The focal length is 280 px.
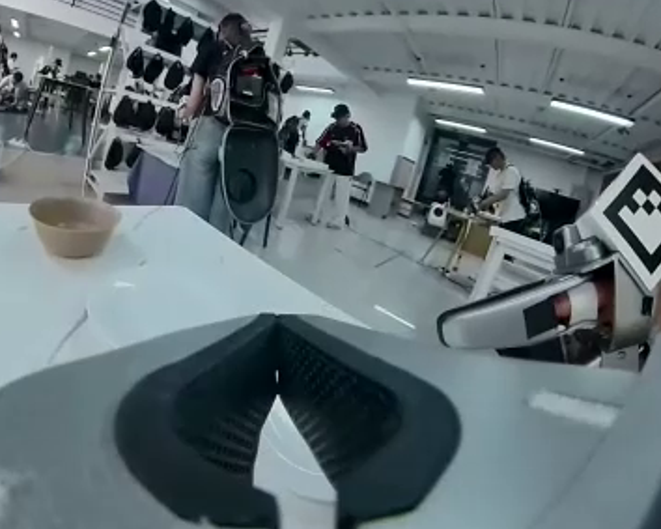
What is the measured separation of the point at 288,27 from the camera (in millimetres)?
2942

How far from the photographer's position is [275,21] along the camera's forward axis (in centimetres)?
286.6

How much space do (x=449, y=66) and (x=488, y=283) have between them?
12.868 ft

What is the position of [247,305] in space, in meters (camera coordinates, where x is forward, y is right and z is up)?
(0.334, -0.096, -0.051)

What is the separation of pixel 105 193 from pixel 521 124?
21.557 ft

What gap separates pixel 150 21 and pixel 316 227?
285.4 cm

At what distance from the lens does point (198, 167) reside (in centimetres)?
111.2

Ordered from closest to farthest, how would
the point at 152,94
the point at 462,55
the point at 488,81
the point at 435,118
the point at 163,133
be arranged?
1. the point at 152,94
2. the point at 163,133
3. the point at 462,55
4. the point at 488,81
5. the point at 435,118

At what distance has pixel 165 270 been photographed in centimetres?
32.5

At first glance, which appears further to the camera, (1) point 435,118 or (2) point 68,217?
(1) point 435,118

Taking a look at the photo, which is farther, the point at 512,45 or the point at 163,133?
the point at 512,45

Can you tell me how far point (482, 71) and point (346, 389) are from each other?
5.126 m

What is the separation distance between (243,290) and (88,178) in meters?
2.790

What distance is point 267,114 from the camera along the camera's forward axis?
114.3 cm

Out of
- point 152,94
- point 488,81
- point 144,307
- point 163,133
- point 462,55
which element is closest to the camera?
point 144,307

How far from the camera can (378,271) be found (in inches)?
113.26

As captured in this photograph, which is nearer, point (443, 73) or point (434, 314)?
point (434, 314)

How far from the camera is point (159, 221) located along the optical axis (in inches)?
17.37

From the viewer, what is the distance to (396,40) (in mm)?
3226

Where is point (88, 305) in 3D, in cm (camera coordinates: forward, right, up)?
(21.8, -22.4, -5.5)

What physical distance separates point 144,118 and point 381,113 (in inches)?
159.78

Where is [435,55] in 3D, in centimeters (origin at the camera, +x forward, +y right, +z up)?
(342.2, 173.8, 295.2)

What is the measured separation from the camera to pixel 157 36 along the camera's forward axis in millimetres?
1493
